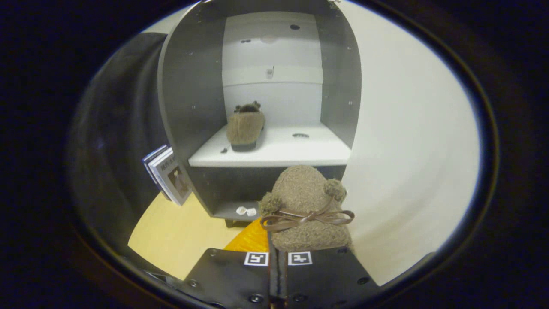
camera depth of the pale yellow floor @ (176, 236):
35.5cm
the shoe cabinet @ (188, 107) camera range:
23.9cm
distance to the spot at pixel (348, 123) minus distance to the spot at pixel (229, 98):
-16.1cm
